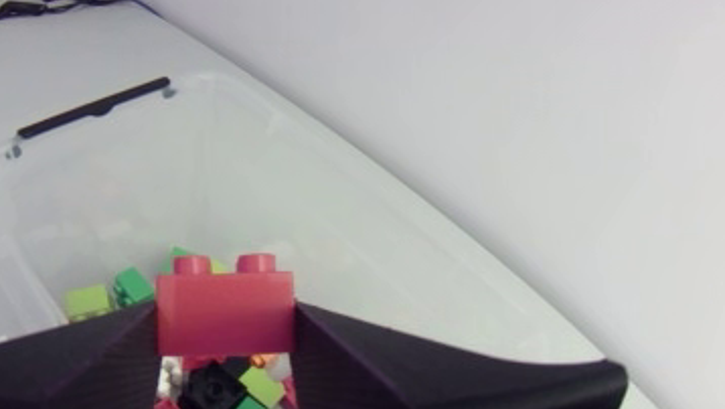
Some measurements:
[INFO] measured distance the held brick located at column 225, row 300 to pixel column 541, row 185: 0.439 m.
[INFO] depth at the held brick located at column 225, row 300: 0.098 m.
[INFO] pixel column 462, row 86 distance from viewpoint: 0.478 m.
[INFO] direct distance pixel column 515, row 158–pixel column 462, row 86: 0.095 m.
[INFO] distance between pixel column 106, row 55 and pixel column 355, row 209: 0.544 m.
